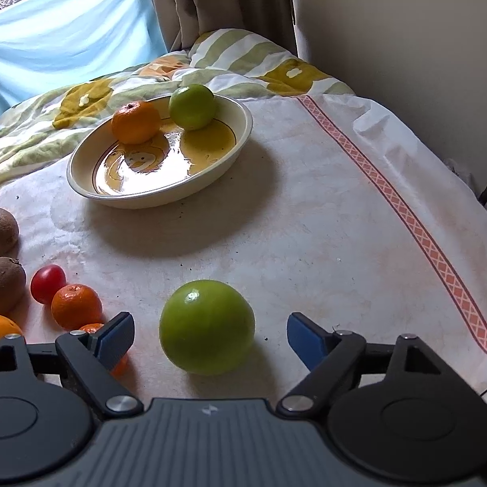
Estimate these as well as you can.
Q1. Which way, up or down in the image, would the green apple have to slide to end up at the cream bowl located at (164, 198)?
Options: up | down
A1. up

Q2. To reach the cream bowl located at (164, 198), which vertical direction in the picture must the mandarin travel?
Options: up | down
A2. down

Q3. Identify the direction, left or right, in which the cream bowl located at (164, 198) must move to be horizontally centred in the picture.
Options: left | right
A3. right

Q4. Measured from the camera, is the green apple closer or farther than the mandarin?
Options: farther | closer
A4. closer

